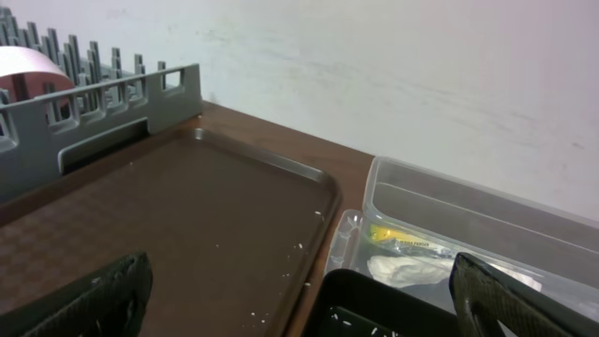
Along where the gripper points, the separation between its tips and the brown tray at pixel <211, 202> is 10.1 in.
Measured left/right from the fingertips, the brown tray at pixel <211, 202> sits 4.3 in to the left.
